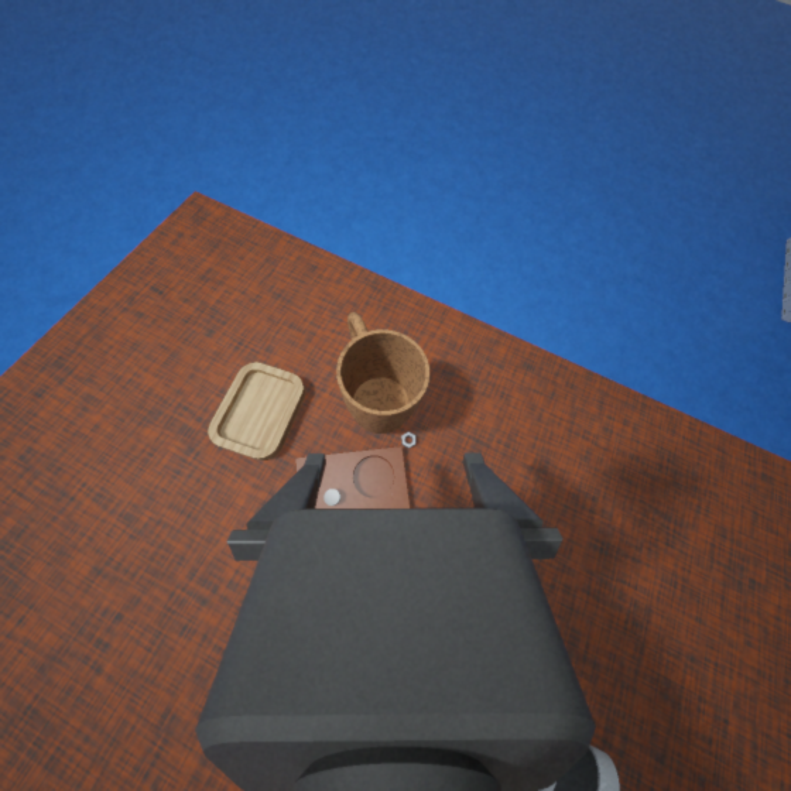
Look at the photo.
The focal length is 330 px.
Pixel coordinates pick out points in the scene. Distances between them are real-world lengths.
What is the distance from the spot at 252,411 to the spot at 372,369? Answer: Roughly 4.8 inches.
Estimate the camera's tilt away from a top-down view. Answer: Roughly 20 degrees.
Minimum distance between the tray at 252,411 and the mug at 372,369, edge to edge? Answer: Roughly 1.7 inches.
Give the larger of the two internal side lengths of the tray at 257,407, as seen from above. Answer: Roughly 2.8 inches.
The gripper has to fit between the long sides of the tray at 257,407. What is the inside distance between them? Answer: Roughly 2.0 inches.
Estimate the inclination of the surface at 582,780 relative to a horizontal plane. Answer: Roughly 27 degrees.
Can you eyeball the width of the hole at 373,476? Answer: Roughly 1.5 inches.
